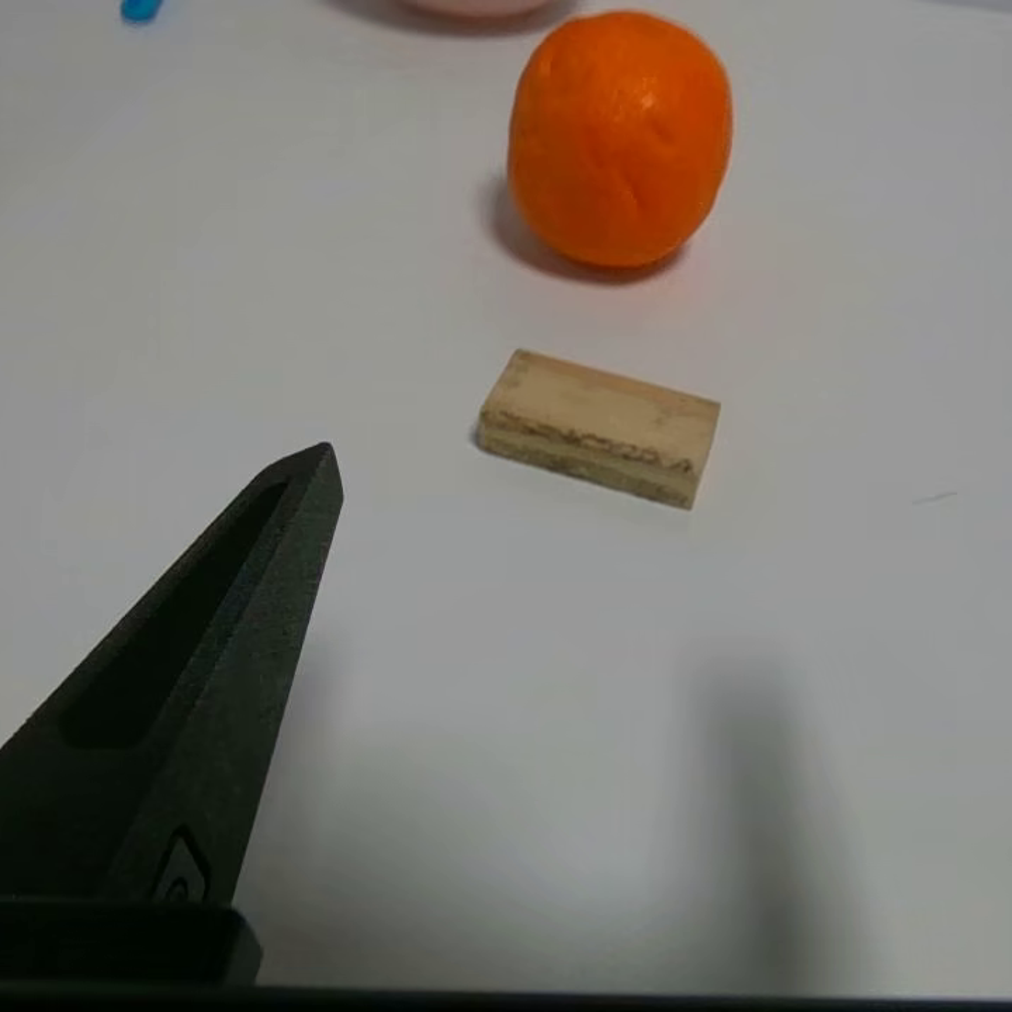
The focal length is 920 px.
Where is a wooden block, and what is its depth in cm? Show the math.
Pixel: (600, 426)
Edges: (488, 396), (707, 458)
Span in the image = √((707 − 488)² + (458 − 396)²) = 228 px
Real span ≈ 6.3 cm
Depth = focal length × real span ÷ span in the image = 920 × 6.3 ÷ 228 = 25.4 cm
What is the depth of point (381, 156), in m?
0.359
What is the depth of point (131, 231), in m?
0.310
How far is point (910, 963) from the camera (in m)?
0.179
